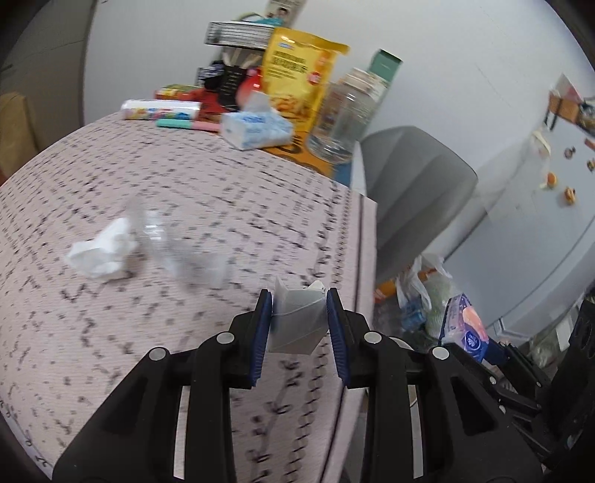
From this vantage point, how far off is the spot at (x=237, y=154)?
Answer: Roughly 39.8 cm
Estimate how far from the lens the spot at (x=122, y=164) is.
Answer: Roughly 28.0 cm
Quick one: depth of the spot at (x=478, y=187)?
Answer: Roughly 77.3 cm
